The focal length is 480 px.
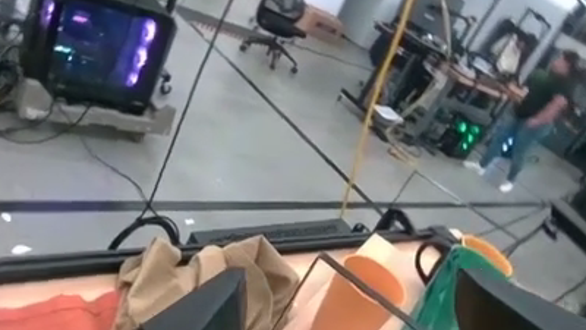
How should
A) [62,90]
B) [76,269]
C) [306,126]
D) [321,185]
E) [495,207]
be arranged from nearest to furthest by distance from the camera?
[76,269], [62,90], [321,185], [306,126], [495,207]

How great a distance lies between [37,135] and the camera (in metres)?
2.219

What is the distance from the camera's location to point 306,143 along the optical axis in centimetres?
377.6

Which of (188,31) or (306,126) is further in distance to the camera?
(188,31)

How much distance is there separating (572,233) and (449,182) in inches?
133.75

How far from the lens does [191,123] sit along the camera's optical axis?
3.106 metres

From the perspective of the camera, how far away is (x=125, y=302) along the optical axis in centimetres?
46.6

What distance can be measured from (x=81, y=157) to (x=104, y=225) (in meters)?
0.481

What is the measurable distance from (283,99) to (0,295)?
3991 mm

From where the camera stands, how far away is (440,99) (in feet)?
16.030

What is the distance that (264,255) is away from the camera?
1.646 ft

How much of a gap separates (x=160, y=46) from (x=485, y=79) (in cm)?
358.9

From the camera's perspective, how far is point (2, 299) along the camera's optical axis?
1.476ft

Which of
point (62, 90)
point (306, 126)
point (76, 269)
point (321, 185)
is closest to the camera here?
point (76, 269)

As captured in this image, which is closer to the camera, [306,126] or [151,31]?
[151,31]

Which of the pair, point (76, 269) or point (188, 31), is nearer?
point (76, 269)

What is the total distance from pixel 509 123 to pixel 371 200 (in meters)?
2.434

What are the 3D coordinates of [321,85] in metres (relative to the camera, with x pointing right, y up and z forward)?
(0.324, 0.871, 5.374)

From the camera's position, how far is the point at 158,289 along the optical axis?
18.14 inches

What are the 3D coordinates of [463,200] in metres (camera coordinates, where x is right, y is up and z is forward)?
(1.585, -0.328, 4.324)

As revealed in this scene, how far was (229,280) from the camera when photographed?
3.76 inches

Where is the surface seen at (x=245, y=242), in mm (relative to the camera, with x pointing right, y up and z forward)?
(-50, -82, 496)

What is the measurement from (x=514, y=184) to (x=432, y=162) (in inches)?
42.59
